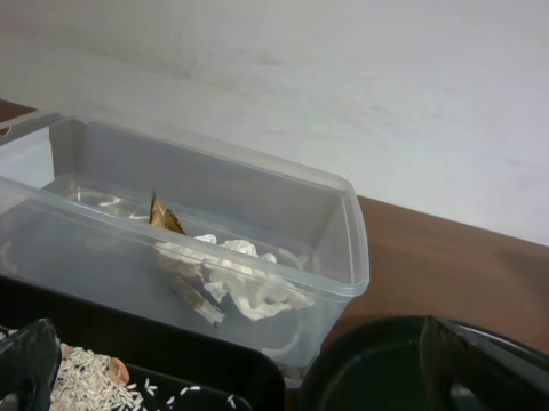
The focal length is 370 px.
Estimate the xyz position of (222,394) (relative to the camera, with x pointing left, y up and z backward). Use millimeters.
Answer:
(37, -135, -261)

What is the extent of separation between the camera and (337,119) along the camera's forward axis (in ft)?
1.943

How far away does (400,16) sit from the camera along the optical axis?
523 millimetres

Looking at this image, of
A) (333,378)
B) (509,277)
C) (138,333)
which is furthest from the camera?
(509,277)

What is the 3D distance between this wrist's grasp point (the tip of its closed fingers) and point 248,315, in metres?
0.175

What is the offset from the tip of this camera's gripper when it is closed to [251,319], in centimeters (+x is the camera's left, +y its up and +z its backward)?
(0.8, -4.8, -17.1)

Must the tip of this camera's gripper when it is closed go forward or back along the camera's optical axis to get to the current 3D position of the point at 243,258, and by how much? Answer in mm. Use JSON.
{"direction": "forward", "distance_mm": 140}

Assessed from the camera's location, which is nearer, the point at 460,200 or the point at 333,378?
the point at 333,378

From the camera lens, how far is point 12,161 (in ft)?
1.013

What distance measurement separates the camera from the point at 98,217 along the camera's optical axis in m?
0.233

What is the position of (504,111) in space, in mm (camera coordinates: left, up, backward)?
(-340, 140, -578)

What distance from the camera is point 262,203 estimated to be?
1.386 feet

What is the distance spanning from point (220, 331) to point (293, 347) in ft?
0.184

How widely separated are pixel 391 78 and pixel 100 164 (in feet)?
1.395

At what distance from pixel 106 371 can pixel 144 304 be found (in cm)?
5.2

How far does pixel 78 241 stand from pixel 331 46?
17.59 inches

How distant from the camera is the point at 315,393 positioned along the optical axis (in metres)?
0.274

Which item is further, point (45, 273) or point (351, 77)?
point (351, 77)

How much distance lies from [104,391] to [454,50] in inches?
23.04

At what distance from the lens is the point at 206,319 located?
10.75 inches

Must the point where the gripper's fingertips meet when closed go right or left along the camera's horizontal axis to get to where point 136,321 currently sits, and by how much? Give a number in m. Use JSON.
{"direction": "left", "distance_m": 0.086}

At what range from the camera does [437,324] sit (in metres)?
0.092

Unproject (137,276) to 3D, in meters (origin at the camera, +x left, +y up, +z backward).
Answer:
(0.097, -0.051, -0.257)

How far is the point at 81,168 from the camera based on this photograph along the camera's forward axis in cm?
42.3

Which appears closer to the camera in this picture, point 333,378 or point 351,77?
point 333,378

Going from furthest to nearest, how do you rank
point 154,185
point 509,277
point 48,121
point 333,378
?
point 509,277 → point 154,185 → point 48,121 → point 333,378

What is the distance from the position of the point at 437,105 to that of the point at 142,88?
456 millimetres
